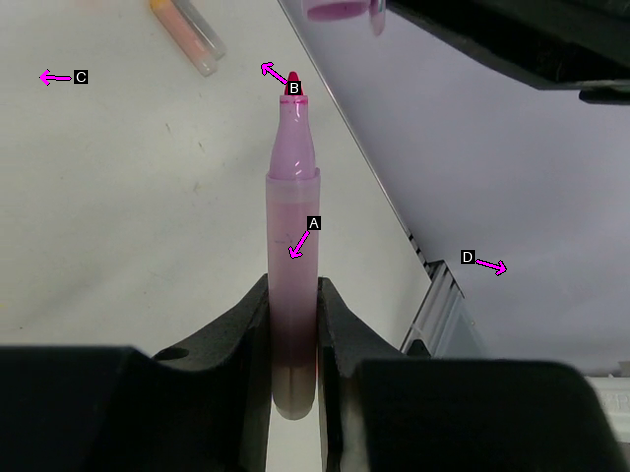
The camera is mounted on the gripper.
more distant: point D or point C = Point D
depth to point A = 10.4 centimeters
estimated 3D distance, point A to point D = 65.7 centimeters
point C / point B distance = 26.2 centimeters
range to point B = 49.4 centimeters
